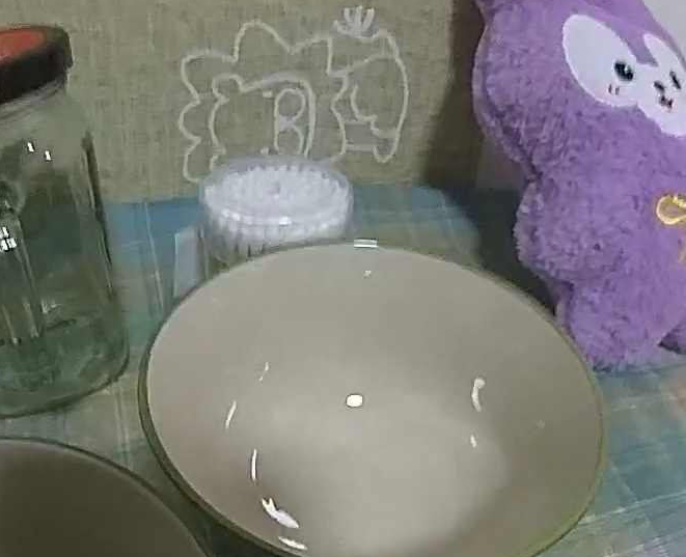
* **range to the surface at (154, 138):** 32.8cm
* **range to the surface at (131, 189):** 34.0cm
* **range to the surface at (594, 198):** 27.3cm
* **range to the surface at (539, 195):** 29.4cm
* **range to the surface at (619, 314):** 27.5cm
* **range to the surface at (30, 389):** 22.1cm
